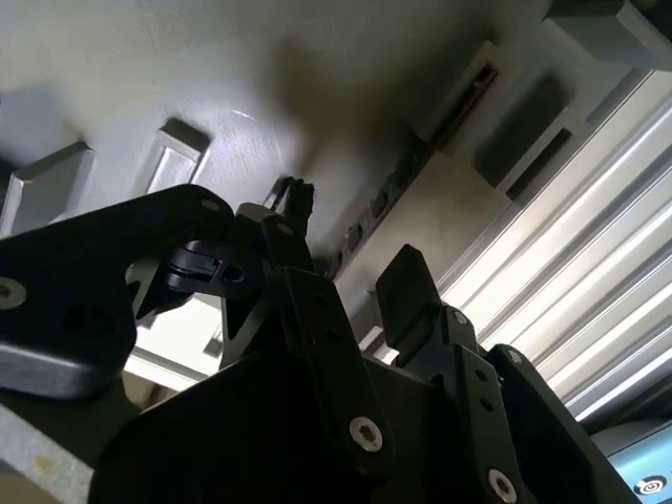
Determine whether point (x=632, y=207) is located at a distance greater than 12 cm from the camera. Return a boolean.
true
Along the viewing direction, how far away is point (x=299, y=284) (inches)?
3.6 in, roughly.
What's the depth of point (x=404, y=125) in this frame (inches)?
6.3 in from the camera.
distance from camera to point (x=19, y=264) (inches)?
Roughly 2.6 in.
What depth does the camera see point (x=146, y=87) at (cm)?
Point (x=146, y=87) sits about 15.1 cm away.
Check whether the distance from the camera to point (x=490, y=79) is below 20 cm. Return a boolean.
true
